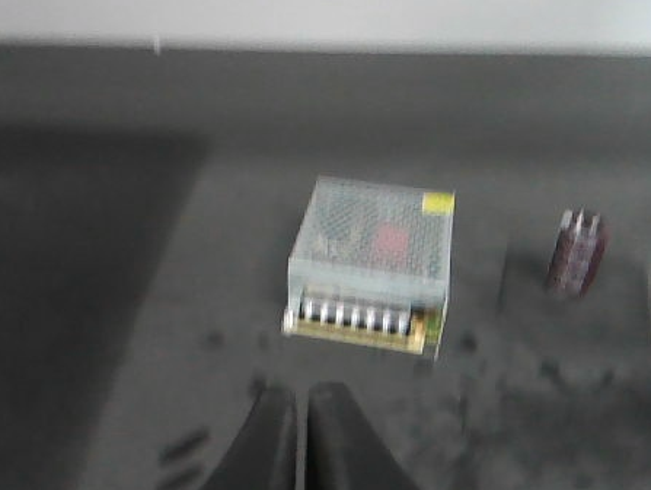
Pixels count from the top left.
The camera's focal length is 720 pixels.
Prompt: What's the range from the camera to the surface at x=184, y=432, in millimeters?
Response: around 377 millimeters

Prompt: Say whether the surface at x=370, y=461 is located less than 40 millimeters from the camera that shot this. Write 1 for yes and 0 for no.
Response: 0

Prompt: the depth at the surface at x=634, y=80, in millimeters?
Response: around 818 millimeters

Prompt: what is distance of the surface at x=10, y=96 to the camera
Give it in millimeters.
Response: around 710 millimeters

